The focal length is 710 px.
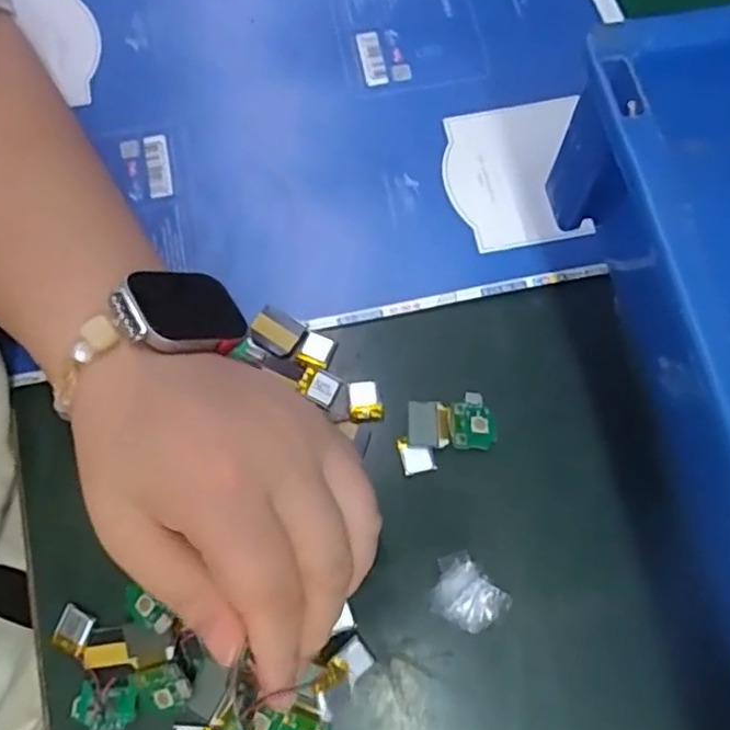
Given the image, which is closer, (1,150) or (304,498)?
(304,498)

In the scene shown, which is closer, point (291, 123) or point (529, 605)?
point (529, 605)

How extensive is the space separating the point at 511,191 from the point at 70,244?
20.4 centimetres

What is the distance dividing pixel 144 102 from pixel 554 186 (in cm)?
21.8

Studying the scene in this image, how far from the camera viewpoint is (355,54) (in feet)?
1.231

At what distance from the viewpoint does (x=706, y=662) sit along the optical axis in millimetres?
274

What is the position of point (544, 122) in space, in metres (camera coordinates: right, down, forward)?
(0.090, -0.121, 0.360)

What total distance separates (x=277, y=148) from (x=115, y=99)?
0.285 feet

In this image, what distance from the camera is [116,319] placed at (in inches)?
9.78

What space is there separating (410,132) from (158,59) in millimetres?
139

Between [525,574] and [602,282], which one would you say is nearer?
[525,574]

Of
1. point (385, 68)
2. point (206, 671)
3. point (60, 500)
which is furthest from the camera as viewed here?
point (385, 68)

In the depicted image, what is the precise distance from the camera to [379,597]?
0.290m

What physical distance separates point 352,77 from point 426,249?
10.5 cm

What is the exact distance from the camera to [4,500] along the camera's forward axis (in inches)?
13.32

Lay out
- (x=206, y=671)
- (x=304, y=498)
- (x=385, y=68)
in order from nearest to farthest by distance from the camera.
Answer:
1. (x=304, y=498)
2. (x=206, y=671)
3. (x=385, y=68)

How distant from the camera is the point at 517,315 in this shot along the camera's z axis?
33.0cm

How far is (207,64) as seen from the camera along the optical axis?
0.378 metres

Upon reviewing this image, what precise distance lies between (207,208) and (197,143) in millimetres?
37

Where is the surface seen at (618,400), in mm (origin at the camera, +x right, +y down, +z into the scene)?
(113, 16, 312)

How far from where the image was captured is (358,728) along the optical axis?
0.277 meters

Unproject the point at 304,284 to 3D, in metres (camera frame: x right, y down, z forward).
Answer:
(-0.029, -0.038, 0.338)

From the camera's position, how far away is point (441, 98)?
364 millimetres
